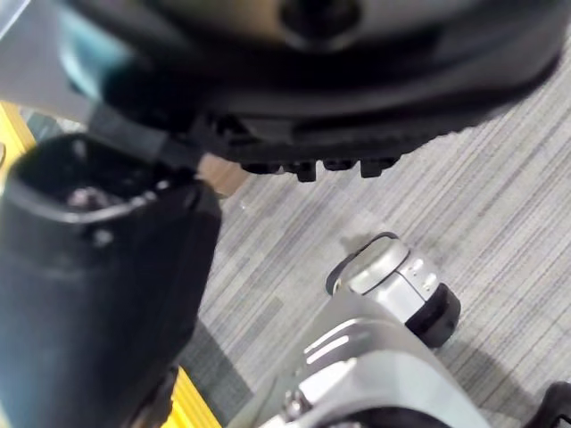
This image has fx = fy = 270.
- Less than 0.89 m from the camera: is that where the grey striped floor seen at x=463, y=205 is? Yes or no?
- yes
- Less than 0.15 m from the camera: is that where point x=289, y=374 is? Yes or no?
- yes
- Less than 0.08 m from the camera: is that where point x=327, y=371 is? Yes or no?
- no
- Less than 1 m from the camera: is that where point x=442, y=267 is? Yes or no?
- yes
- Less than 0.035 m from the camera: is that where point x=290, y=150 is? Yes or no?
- no
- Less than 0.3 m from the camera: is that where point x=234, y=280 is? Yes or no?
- no
